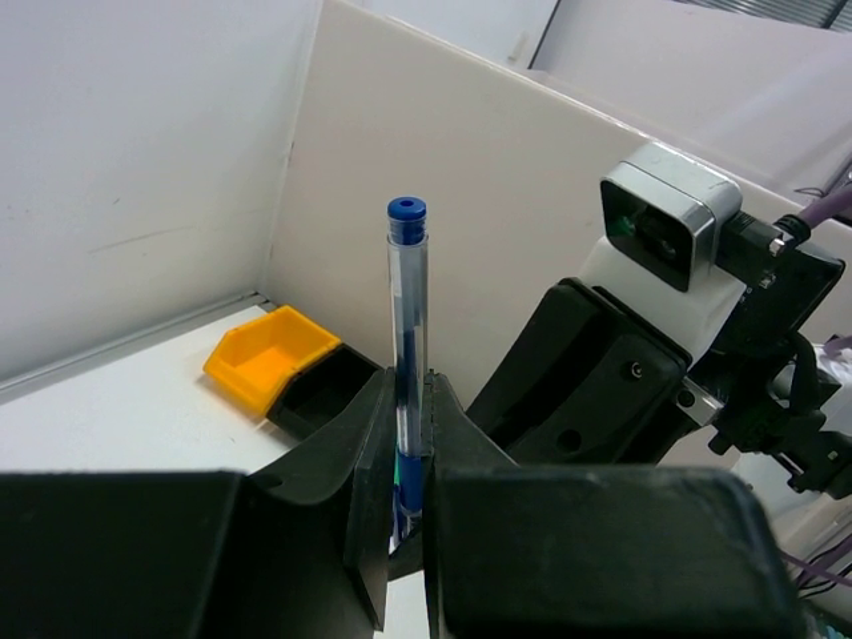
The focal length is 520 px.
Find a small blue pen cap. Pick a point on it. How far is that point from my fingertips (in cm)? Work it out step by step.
Where the fingertips would meet: at (407, 385), depth ≈ 14.9 cm
Small blue pen cap: at (406, 212), depth ≈ 11.3 cm
Ahead = object depth - fingertip depth = 11.3 - 14.9 = -3.6 cm
Right of the fingertips ≈ 0.1 cm
Down from the fingertips ≈ -4.2 cm
Total distance = √(ahead² + right² + down²) = √((-3.6)² + 0.1² + (-4.2)²) = 5.5 cm
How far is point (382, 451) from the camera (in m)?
0.113
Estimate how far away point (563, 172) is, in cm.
76.9
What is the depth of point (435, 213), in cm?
88.1
